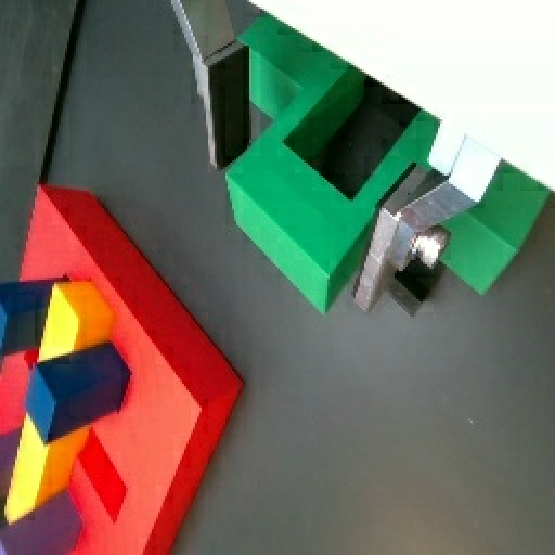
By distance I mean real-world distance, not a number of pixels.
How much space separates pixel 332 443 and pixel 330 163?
0.144 metres

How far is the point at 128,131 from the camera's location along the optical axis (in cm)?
32.6

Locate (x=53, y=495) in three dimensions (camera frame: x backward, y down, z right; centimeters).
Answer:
(-30.7, 14.8, -19.9)

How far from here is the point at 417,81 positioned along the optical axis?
0.068 meters

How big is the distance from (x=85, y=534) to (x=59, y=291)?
17.4cm

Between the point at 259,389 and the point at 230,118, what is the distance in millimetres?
160

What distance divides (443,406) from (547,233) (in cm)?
8.9

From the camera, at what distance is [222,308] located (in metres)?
0.281

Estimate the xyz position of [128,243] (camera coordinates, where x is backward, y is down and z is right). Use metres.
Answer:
(-0.323, -0.026, -0.135)

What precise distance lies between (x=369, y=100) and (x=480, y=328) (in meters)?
0.119

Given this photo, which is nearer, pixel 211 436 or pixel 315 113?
pixel 315 113

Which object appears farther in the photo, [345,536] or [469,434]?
[345,536]

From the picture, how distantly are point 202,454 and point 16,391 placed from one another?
0.232 metres

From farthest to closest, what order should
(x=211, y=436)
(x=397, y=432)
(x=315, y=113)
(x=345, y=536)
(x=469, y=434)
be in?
(x=211, y=436), (x=345, y=536), (x=397, y=432), (x=469, y=434), (x=315, y=113)

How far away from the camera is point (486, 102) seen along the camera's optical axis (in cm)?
6.0

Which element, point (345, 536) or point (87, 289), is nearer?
point (345, 536)

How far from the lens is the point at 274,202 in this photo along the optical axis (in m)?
0.149

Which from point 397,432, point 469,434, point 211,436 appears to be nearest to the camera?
point 469,434

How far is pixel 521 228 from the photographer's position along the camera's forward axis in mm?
135

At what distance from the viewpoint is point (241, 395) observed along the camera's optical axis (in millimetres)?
275

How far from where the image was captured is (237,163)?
15.8 cm

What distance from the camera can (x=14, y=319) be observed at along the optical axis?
246 millimetres

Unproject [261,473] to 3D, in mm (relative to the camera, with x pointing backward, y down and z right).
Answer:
(-270, 116, -8)
